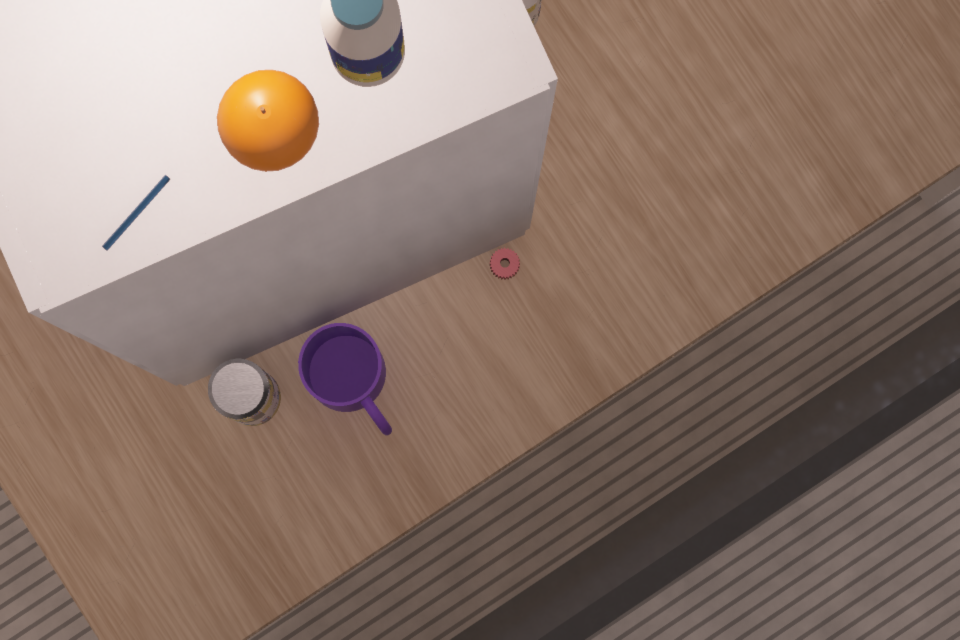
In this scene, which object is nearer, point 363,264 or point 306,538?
point 363,264

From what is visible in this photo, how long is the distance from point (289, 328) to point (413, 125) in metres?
0.633

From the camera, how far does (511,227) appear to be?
200.7cm

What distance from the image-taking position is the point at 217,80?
141.1 cm

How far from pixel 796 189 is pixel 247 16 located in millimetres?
827

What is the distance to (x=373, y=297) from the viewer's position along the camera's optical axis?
2.063 m

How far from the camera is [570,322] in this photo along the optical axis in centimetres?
209.7

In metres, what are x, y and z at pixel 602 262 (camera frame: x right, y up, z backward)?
(0.114, 0.054, -2.102)

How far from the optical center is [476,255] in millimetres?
2096

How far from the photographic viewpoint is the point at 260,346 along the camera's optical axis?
6.724ft

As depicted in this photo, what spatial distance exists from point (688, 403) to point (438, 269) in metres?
0.868

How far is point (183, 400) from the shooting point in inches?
82.23

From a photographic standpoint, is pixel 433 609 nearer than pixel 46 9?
No

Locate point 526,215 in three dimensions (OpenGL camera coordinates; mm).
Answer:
(41, 92, -1972)

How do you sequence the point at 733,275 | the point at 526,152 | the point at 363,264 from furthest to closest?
1. the point at 733,275
2. the point at 363,264
3. the point at 526,152

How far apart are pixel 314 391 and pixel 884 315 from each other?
1056 mm

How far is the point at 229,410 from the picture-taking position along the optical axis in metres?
1.954
